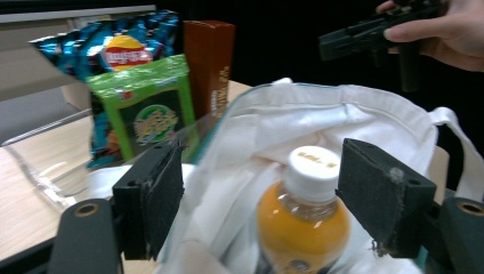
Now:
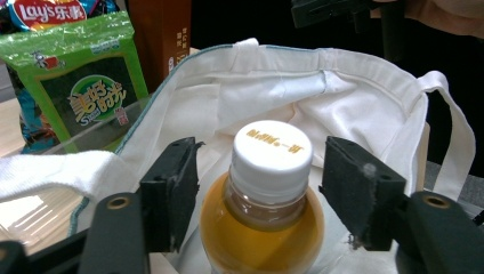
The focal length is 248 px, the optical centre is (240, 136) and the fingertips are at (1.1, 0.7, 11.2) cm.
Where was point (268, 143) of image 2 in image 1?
[312, 161]
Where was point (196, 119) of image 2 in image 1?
[237, 142]
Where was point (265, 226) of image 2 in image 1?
[308, 219]
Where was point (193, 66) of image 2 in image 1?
[241, 101]
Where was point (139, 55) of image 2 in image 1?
[191, 89]
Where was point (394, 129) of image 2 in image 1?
[409, 155]
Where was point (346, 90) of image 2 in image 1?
[366, 121]
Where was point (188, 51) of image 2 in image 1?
[228, 85]
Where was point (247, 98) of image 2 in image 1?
[280, 126]
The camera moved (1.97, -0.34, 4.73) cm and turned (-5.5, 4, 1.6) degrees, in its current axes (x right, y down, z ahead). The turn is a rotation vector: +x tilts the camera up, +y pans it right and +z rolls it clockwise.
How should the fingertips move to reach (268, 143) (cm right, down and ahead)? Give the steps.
Match in image 1: (312, 161)
Lens distortion: small
With the camera's turn undone = (312, 161) rotated by (5.5, -4, -1.6) degrees = (294, 135)
Shift in x = 294 − 268 = 26 px
Pixels from centre = 294 − 240 = 54 px
Depth = (focal length × move right − pixels from centre × move ahead) ÷ shift = (248 × 1.97 − 54 × 4.73) ÷ 26 = (488.56 − 255.42) ÷ 26 = 233.14 ÷ 26 = 9.0 cm
Right of the camera = (x − centre x) × depth ÷ focal length = (268 − 240) × 9.0 ÷ 248 = 1.0 cm
Down from the camera = (y − centre y) × depth ÷ focal length = (143 − 136) × 9.0 ÷ 248 = 0.3 cm
Offset = (right, down, depth) − fingertips = (1.0, 0.3, 9.0) − (1.1, 0.7, 11.2) = (-0.1, -0.4, -2.2) cm
Between the fingers? maybe
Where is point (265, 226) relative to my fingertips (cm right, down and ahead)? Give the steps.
Match in image 1: (308, 219)
Lens distortion: small
With the camera's turn undone = (308, 219) rotated by (5.5, -4, -1.6) degrees = (290, 191)
Shift in y = 191 − 226 = -35 px
Pixels from centre = 191 − 136 = 55 px
Depth = (focal length × move down − pixels from centre × move ahead) ÷ shift = (248 × (-0.34) − 55 × 4.73) ÷ (-35) = (-84.32 − 260.15) ÷ (-35) = -344.47 ÷ (-35) = 9.8 cm
Right of the camera = (x − centre x) × depth ÷ focal length = (265 − 240) × 9.8 ÷ 248 = 1.0 cm
Down from the camera = (y − centre y) × depth ÷ focal length = (226 − 136) × 9.8 ÷ 248 = 3.6 cm
Offset = (right, down, depth) − fingertips = (1.0, 3.6, 9.8) − (1.1, 0.7, 11.2) = (-0.1, 2.9, -1.4) cm
Between the fingers? no
